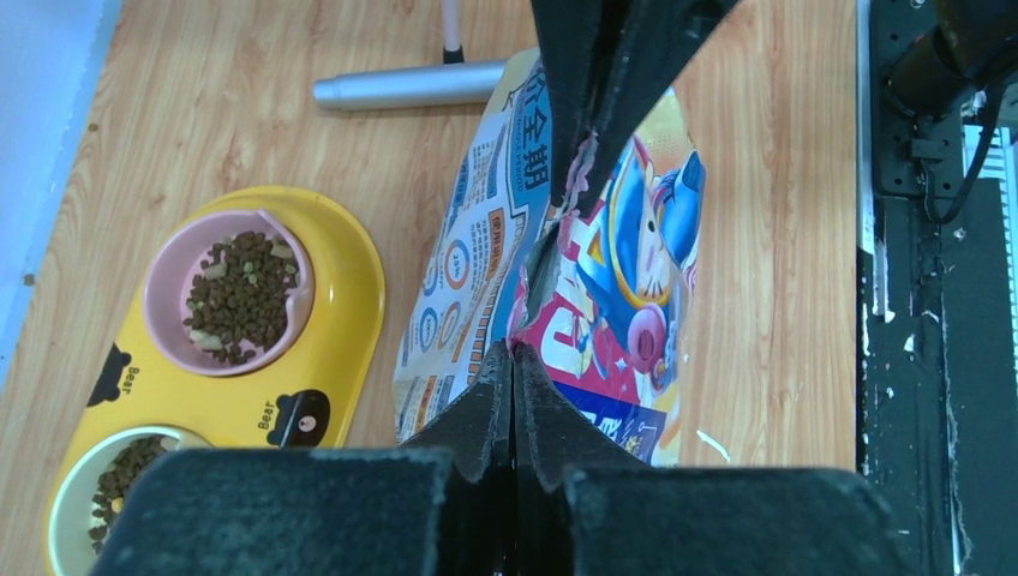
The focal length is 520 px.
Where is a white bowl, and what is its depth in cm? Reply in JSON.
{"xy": [76, 516], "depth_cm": 37.8}
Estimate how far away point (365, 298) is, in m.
0.42
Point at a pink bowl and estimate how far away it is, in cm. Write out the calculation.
Pixel: (181, 255)
Opposite edges: (144, 293), (312, 293)
Apparent size = 312 - 144 = 168 px
True size ≈ 13.3 cm
Depth = focal length × true size / apparent size = 520 × 13.3 / 168 = 41.2 cm
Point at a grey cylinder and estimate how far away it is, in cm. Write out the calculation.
Pixel: (443, 84)
Opposite edges: (408, 69), (411, 107)
Apparent size = √((411 - 408)² + (107 - 69)²) = 38 px
True size ≈ 3.2 cm
Depth = focal length × true size / apparent size = 520 × 3.2 / 38 = 43.8 cm
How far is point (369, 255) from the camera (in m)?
0.44
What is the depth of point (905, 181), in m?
0.44
